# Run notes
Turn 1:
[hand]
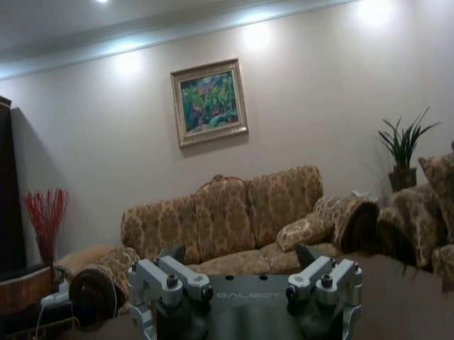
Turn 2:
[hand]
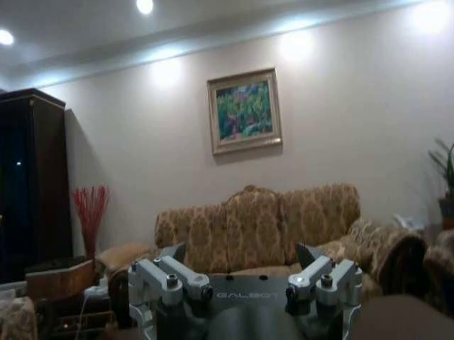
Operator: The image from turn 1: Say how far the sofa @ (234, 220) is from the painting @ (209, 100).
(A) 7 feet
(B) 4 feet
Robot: (B)
